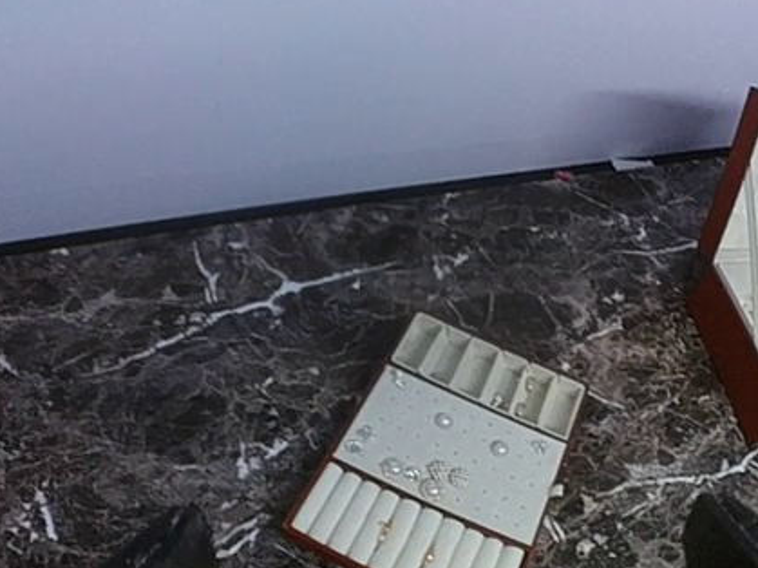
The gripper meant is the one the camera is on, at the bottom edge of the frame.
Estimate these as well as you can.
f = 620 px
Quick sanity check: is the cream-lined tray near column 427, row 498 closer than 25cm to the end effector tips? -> No
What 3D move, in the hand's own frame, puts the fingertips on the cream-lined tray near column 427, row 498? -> Left: 1.1cm, down: 24.3cm, forward: 21.1cm
